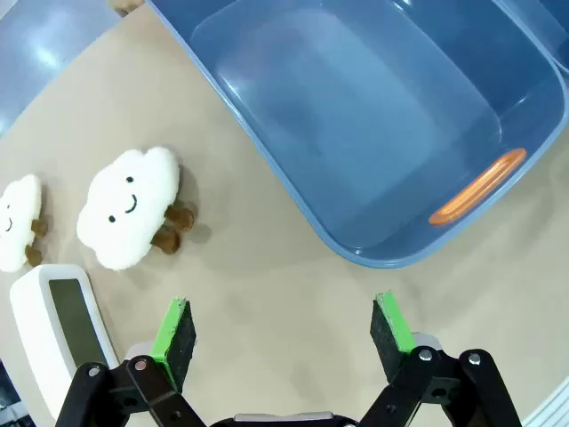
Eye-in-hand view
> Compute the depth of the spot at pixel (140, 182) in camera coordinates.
221 millimetres
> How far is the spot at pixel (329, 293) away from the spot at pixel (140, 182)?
163 millimetres
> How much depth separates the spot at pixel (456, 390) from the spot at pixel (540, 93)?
77 millimetres
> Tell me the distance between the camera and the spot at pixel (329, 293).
237 millimetres
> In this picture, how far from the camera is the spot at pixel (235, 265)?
247 millimetres
